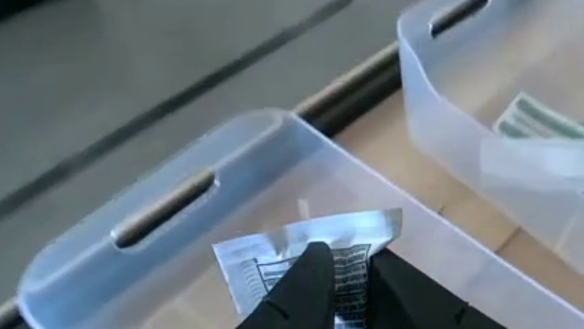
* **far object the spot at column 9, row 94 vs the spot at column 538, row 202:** spot at column 9, row 94
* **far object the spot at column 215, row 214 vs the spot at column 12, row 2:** spot at column 12, row 2
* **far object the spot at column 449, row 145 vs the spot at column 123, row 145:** spot at column 123, row 145
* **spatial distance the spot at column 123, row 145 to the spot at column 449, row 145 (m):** 1.495
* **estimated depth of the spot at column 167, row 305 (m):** 0.255
